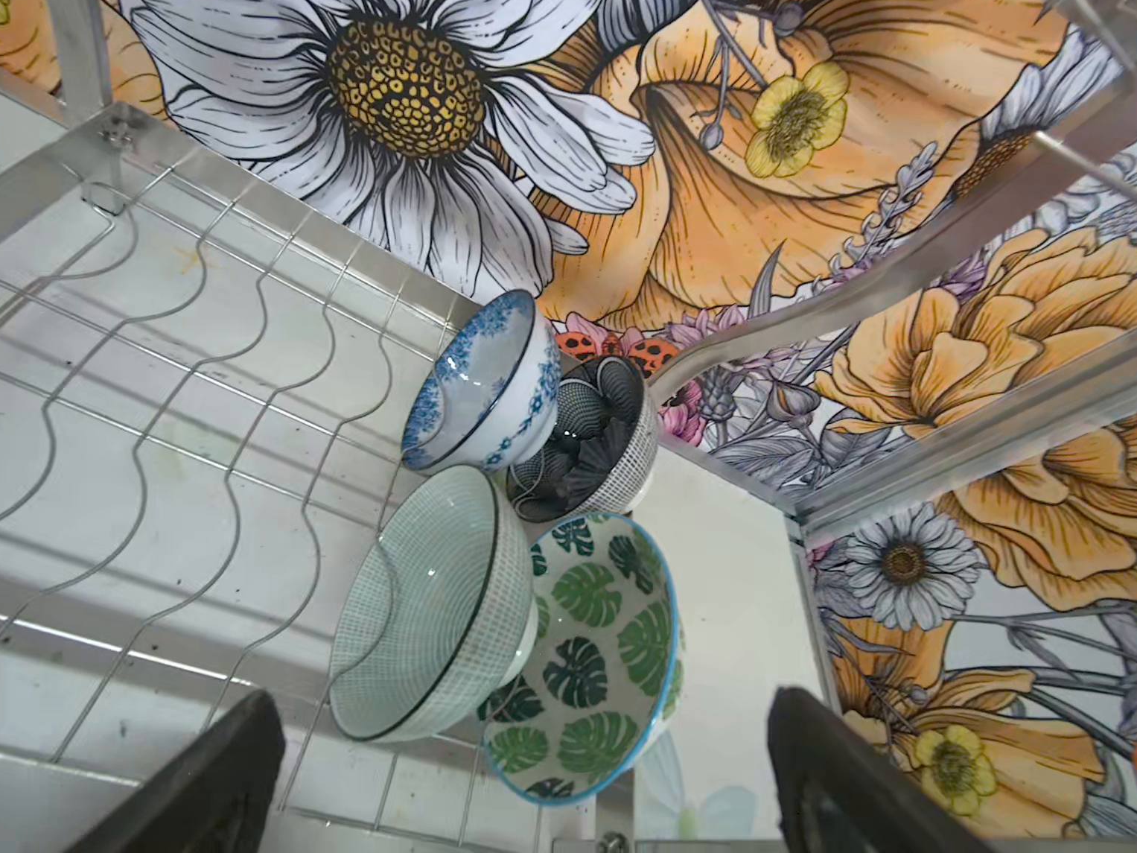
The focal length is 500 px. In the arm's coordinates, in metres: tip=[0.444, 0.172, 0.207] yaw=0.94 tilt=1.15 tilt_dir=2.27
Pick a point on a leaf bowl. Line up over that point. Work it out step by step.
Leaf bowl: at (587, 705)
Going straight down, the gripper lands at: (338, 773)
Offset right in the picture ≈ 0.117 m
Offset up in the picture ≈ 0.030 m
Picture right, in the arm's axes = (cos(yaw), sin(yaw)) = (cos(0.94), sin(0.94)) = (0.590, 0.808)
Picture up, in the arm's axes = (-sin(yaw), cos(yaw)) = (-0.808, 0.590)
Move = offset right × picture right + offset up × picture up = 0.117 × (0.590, 0.808) + 0.030 × (-0.808, 0.590) = (0.045, 0.112) m
Goal = tip + move = (0.444, 0.172) + (0.045, 0.112) = (0.489, 0.284) m
Distance to move = √(0.045² + 0.112²) = 0.121 m
Lined up already (within 0.02 m)? 0.121 ≥ 0.02, so no
